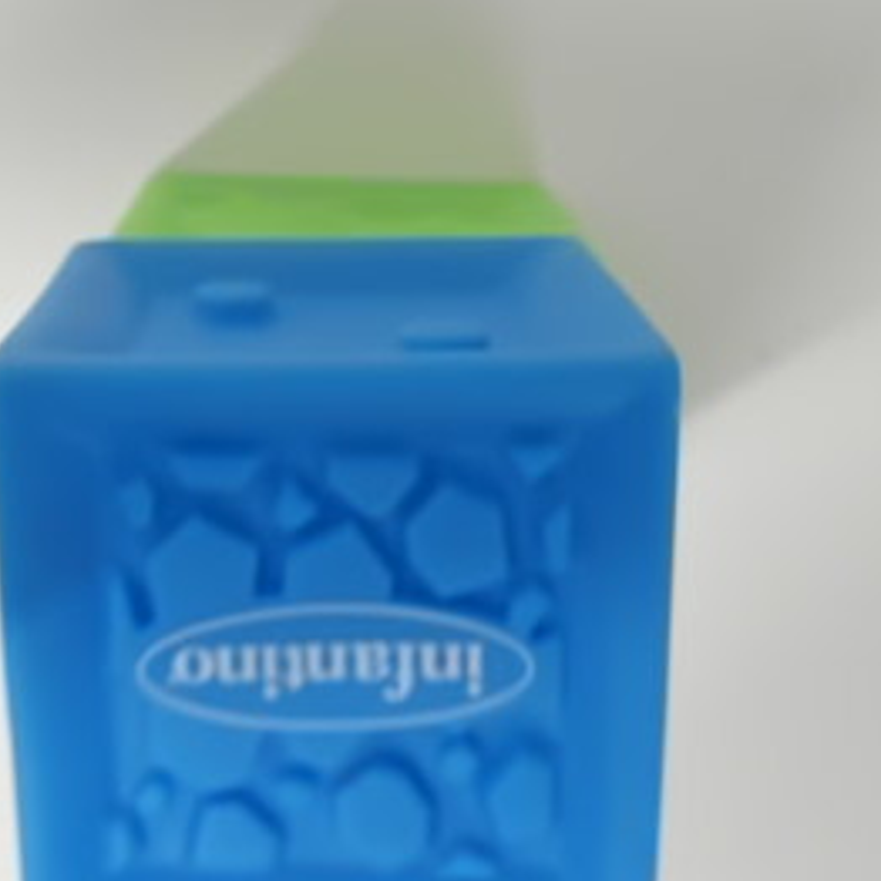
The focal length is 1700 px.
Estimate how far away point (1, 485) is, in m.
0.135
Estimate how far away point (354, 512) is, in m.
0.137
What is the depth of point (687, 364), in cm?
23.6
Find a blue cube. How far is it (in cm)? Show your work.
Position in the image: (337, 499)
Edge pixels: (1, 596), (667, 596)
Size in the image = 667 − 1 = 666 px
Physical size ≈ 5.4 cm
Distance from the camera = focal length × physical size / size in the image = 1700 × 5.4 / 666 = 13.8 cm
